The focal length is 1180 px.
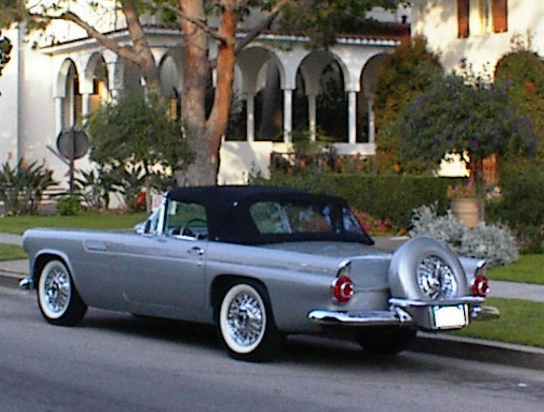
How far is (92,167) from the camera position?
116ft

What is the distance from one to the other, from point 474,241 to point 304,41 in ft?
57.6

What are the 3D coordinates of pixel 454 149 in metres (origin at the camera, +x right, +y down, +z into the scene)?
(2.82, -0.88, 18.30)

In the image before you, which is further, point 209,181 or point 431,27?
point 431,27

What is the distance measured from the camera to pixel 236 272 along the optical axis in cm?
1048

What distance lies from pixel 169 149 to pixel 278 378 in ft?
39.2

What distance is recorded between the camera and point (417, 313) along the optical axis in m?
9.70

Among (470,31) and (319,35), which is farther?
(470,31)

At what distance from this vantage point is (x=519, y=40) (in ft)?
93.4

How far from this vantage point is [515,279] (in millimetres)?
16172

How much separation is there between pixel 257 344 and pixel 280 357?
1.99ft

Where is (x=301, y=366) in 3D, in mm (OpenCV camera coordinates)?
(267, 1428, 10539)

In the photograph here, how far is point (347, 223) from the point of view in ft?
38.0

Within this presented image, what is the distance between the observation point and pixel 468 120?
1806 centimetres

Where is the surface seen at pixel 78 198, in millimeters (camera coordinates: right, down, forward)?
(-5120, -206, 31250)

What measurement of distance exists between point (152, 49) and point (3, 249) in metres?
12.6

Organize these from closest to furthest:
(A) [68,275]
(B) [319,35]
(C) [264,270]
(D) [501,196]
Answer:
(C) [264,270] < (A) [68,275] < (D) [501,196] < (B) [319,35]

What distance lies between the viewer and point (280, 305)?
33.1 ft

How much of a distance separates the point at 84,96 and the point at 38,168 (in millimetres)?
3467

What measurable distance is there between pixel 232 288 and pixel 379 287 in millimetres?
1440

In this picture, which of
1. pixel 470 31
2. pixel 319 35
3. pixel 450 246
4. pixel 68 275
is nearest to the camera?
pixel 68 275

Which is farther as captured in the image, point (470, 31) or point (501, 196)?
point (470, 31)

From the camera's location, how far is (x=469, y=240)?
1781 cm
